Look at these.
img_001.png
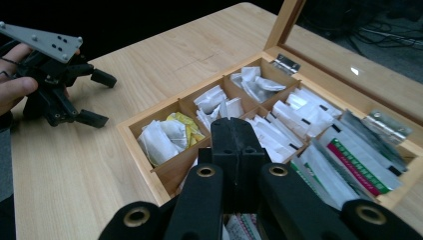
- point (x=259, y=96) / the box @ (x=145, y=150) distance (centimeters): 15.3
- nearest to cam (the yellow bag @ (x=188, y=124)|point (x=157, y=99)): yellow bag @ (x=188, y=124)
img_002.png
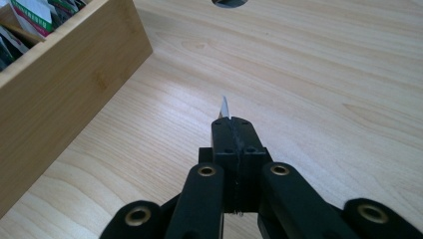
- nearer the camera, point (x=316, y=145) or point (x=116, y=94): point (x=316, y=145)
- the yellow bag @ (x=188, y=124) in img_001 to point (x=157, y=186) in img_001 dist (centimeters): 8.0
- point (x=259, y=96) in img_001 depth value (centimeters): 27.7
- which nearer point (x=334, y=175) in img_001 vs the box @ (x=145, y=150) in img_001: point (x=334, y=175) in img_001
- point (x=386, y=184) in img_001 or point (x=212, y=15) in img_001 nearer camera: point (x=386, y=184) in img_001
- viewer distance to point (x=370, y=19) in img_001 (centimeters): 164.5
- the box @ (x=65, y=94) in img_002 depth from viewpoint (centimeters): 17.3
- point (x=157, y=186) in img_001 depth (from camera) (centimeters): 19.7
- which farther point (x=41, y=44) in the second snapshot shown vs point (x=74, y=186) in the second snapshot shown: point (x=74, y=186) in the second snapshot shown
